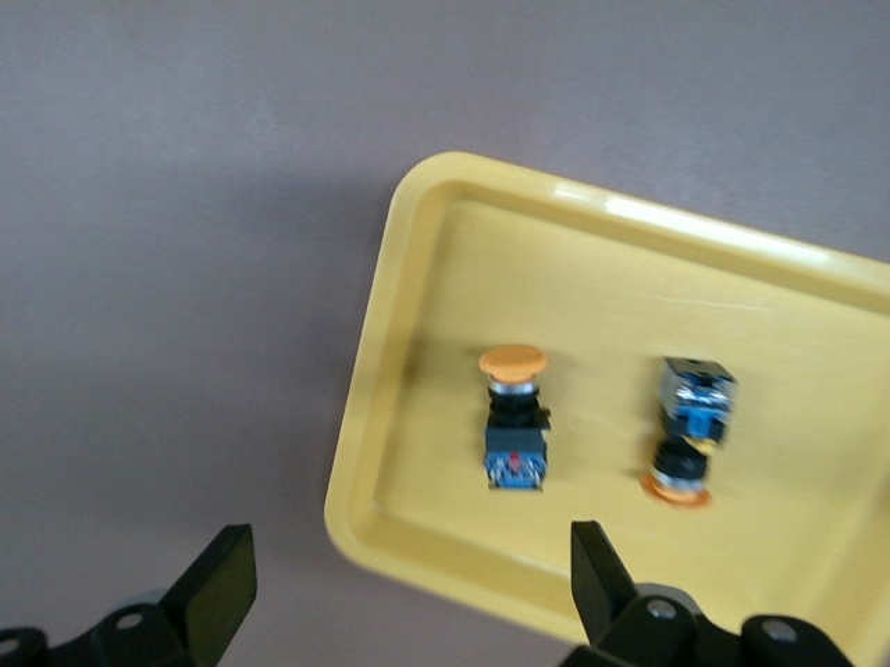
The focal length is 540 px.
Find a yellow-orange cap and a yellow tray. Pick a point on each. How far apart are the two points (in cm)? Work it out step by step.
Yellow-orange cap: at (515, 364), depth: about 29.5 cm
Yellow tray: at (502, 253), depth: about 31.4 cm
Gap across the image: about 6.4 cm
Depth gap = 31.4 - 29.5 = 1.9 cm
Total distance = sqrt(gap across the image^2 + depth gap^2) = sqrt(6.4^2 + 1.9^2) = 6.7 cm
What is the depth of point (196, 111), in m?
0.329
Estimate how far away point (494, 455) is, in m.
0.311
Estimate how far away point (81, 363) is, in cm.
39.0
